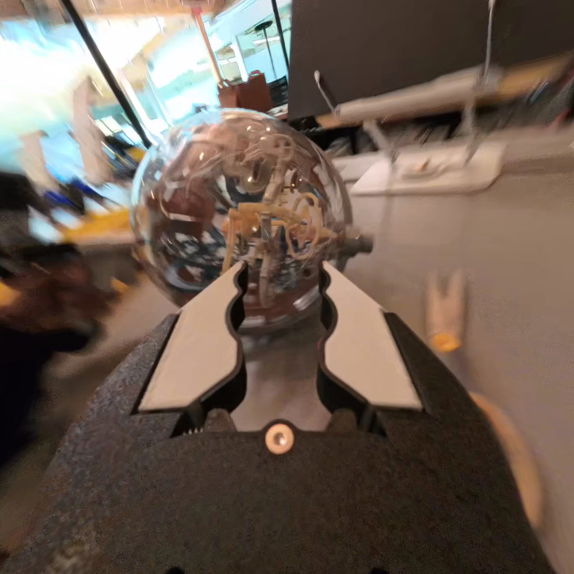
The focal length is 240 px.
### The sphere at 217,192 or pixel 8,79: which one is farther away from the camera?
Pixel 8,79.

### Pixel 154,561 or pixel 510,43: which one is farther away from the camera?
Pixel 510,43.

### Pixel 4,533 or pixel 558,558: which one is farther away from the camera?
Pixel 4,533.

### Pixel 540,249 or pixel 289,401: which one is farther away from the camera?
Pixel 540,249.

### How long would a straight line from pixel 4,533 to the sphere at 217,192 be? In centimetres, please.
32.6 cm

